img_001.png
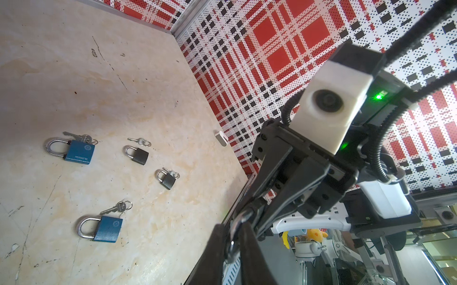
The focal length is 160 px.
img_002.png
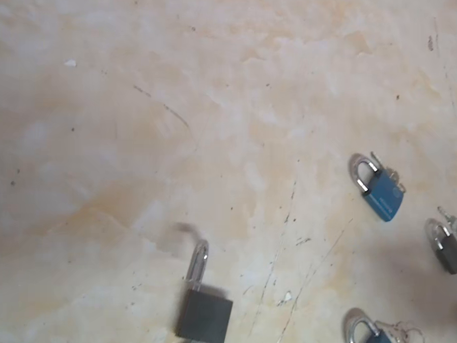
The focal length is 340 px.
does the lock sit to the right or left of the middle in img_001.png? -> Left.
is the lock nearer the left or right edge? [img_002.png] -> Right.
